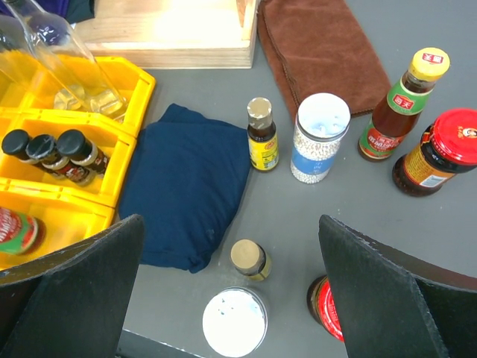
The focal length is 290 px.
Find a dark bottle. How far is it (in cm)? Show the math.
Pixel: (73, 145)
Edges: (60, 136), (106, 167)
Span in pixels = √((106 - 60)² + (167 - 136)²) = 55 px
Actual span ≈ 7.9 cm
Distance = focal length · actual span / span in pixels = 290 · 7.9 / 55 = 41.7 cm
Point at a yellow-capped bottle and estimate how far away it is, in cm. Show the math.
Pixel: (396, 115)
Edges: (388, 93), (419, 116)
Span in pixels = √((419 - 388)² + (116 - 93)²) = 39 px
Actual span ≈ 4.4 cm
Distance = focal length · actual span / span in pixels = 290 · 4.4 / 39 = 32.7 cm
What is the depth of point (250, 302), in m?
0.26
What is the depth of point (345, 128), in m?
0.31
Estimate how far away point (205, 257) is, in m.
0.38
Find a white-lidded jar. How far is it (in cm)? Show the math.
Pixel: (323, 115)
Edges: (294, 131), (339, 144)
Span in pixels = √((339 - 294)² + (144 - 131)²) = 47 px
Actual span ≈ 5.2 cm
Distance = focal length · actual span / span in pixels = 290 · 5.2 / 47 = 32.1 cm
